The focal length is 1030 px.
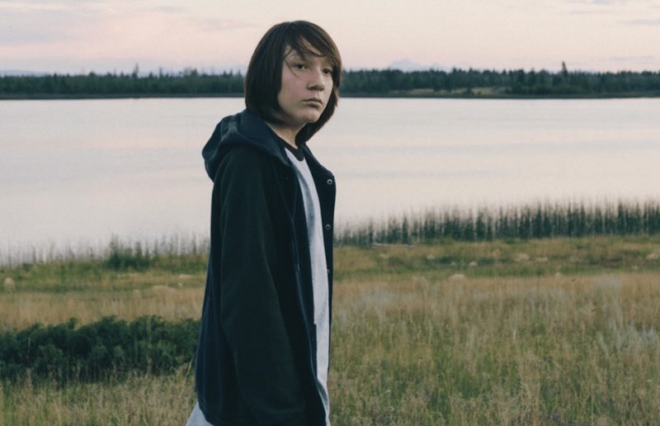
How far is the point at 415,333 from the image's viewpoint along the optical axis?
8.28 metres

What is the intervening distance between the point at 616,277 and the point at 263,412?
12.6 m

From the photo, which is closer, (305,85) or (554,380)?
(305,85)

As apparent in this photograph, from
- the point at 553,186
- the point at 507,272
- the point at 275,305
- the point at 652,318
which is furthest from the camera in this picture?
the point at 553,186

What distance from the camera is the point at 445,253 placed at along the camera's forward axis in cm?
2222

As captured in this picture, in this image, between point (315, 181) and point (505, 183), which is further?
point (505, 183)

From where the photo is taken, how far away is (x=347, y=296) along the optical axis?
1234 centimetres

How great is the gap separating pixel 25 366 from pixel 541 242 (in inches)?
722

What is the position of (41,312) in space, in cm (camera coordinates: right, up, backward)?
(-322, -111, -1145)

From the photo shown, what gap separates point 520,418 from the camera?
5.49 m

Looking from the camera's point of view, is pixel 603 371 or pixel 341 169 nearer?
pixel 603 371

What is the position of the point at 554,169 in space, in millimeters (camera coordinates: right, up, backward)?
(12684, 2444, -57844)

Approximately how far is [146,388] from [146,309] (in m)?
5.00

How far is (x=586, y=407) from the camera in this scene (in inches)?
232

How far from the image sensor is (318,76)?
2922 mm

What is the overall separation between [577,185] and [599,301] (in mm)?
35956

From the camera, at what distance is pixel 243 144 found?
2.75 m

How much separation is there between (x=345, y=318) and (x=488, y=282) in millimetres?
6117

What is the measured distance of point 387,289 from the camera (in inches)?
551

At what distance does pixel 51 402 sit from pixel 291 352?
376cm

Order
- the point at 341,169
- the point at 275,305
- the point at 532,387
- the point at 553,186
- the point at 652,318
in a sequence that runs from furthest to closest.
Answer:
1. the point at 341,169
2. the point at 553,186
3. the point at 652,318
4. the point at 532,387
5. the point at 275,305

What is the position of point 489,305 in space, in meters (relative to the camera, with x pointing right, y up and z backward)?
(1.60, -0.93, -10.30)

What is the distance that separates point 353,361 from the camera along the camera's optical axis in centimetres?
722
